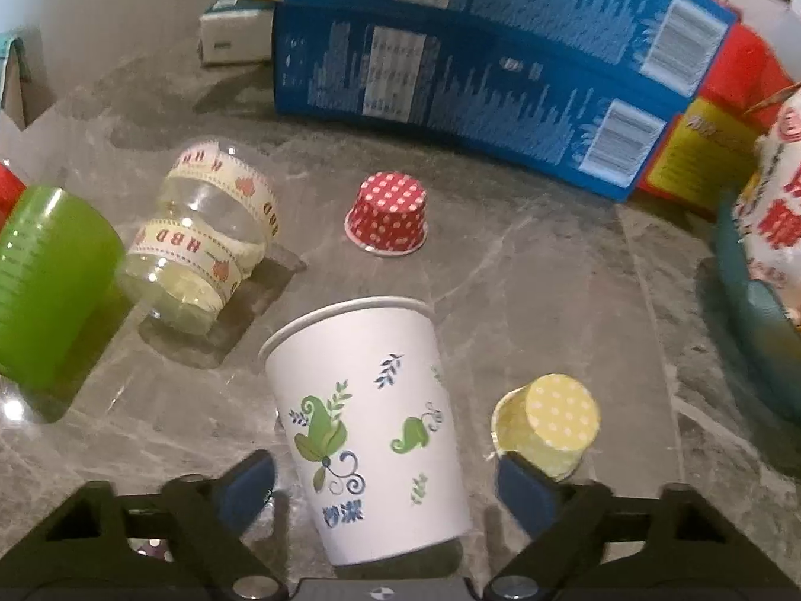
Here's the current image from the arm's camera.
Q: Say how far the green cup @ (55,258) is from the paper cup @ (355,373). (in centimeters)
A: 14.1 centimeters
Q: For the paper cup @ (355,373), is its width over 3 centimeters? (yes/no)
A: yes
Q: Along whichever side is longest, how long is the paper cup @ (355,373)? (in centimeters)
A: 7.7 centimeters
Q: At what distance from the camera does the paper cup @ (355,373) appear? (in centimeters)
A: 13.0 centimeters
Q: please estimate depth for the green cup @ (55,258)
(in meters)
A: 0.146 meters
